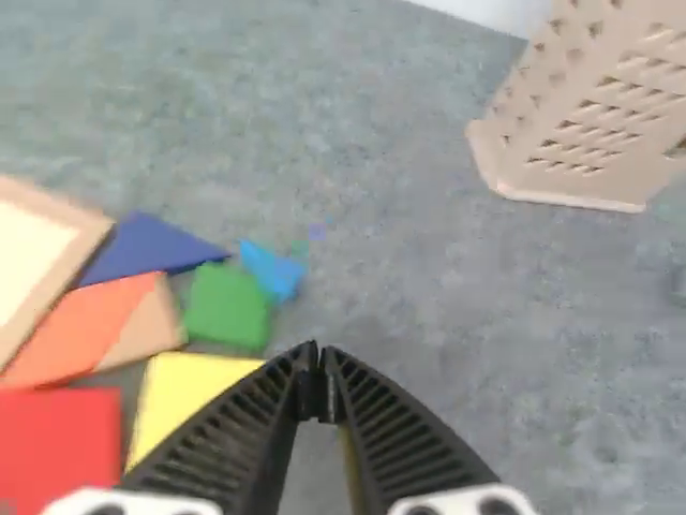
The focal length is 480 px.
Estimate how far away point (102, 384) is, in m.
0.193
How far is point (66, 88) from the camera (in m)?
0.251
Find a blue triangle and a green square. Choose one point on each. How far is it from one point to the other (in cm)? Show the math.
Blue triangle: at (146, 246), depth ≈ 22.0 cm
Green square: at (227, 306), depth ≈ 21.5 cm
Difference across the image ≈ 4.7 cm
Depth difference = 22.0 - 21.5 = 0.5 cm
Total distance = sqrt(difference across the image^2 + depth difference^2) = sqrt(4.7^2 + 0.5^2) = 4.7 cm
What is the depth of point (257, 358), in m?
0.218
